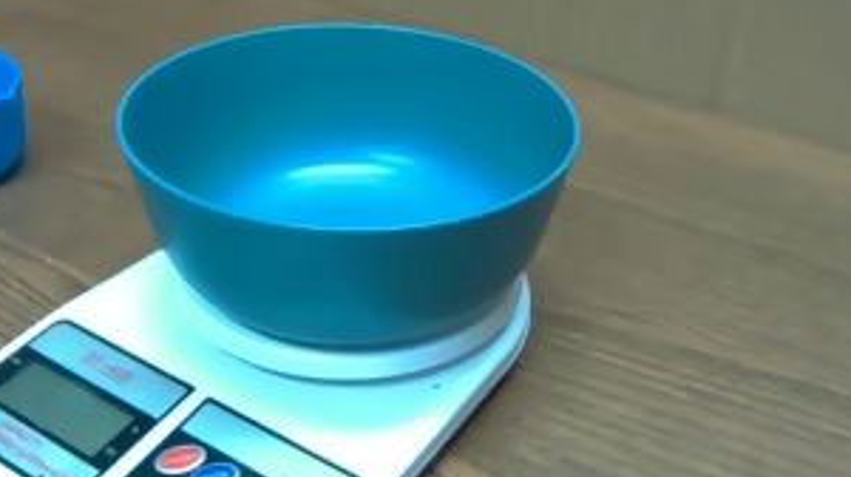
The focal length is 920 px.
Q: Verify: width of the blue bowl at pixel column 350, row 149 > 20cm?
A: no
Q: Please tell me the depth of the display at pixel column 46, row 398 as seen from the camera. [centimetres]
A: 31.5cm
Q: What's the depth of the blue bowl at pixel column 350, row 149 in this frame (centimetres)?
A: 42.0cm
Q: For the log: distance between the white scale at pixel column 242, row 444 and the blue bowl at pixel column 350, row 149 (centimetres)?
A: 15.6cm
